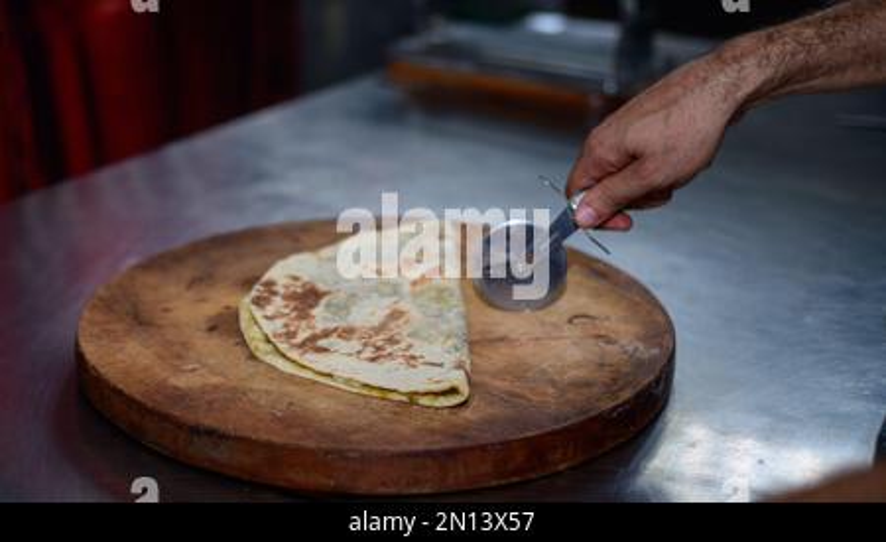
[request] Give your best guess for how wide the pizza cutter is. [meters]
[reply] 0.07 m
